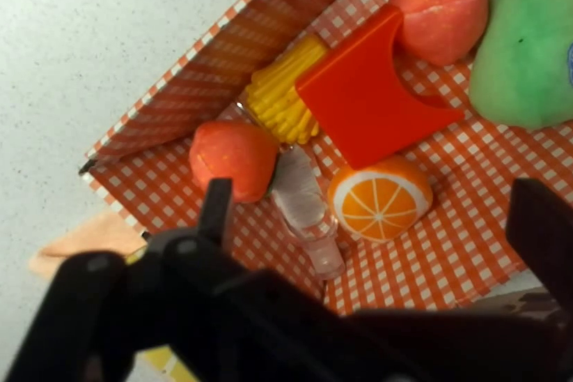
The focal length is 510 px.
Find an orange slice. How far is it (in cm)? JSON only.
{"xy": [379, 194], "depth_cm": 29.2}
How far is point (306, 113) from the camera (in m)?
0.299
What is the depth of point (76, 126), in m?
0.368
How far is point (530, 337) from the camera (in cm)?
9.0
